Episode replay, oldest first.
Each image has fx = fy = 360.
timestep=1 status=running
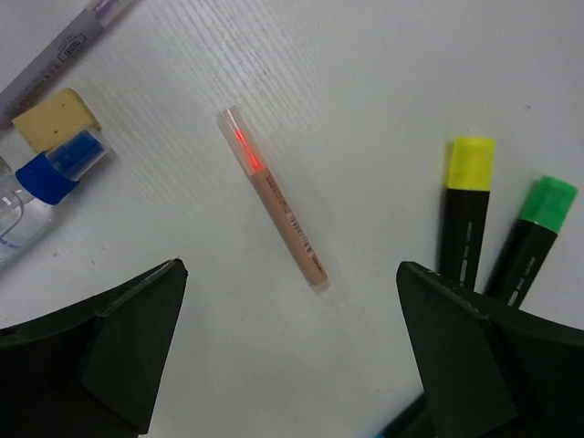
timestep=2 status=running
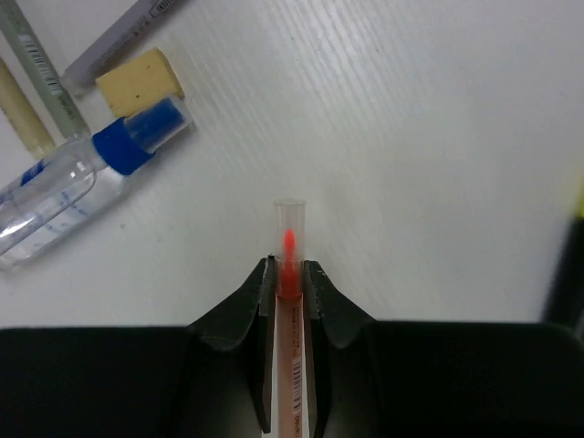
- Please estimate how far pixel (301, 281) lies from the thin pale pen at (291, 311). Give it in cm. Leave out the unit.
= 1.3
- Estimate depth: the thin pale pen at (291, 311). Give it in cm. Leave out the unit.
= 14.6
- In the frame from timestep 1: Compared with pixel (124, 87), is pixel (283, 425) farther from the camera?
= yes
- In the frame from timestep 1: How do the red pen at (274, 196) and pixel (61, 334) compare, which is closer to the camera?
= pixel (61, 334)
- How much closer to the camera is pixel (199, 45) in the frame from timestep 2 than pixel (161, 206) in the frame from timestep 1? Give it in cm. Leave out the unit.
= 4.1
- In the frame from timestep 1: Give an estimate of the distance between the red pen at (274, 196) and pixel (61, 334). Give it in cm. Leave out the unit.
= 14.3
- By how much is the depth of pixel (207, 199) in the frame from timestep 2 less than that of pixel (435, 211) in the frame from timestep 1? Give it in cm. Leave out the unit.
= 5.4
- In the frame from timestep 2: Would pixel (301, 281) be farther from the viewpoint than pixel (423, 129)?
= no
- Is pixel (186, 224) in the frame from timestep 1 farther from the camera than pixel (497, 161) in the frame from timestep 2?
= yes
